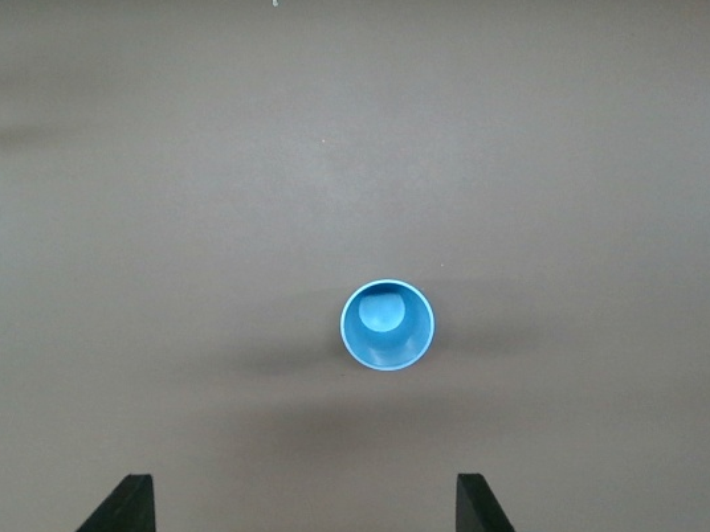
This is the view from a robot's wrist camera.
distance from camera to point (514, 519)?

Roughly 54.6 cm

Find the depth of point (5, 531).

Roughly 54.7 cm

depth of point (241, 5)

Roughly 51.4 cm

is point (490, 29) further away than 70 cm from cam
(yes/no)

No

Straight-line distance, point (228, 275) to point (125, 138)?

Roughly 17.5 cm

Distance, point (514, 519) to point (580, 146)?

Roughly 39.9 cm

How much distance separates the camera from point (580, 146)?

Roughly 52.3 cm

Estimate the camera's range to point (125, 138).

Roughly 52.1 cm

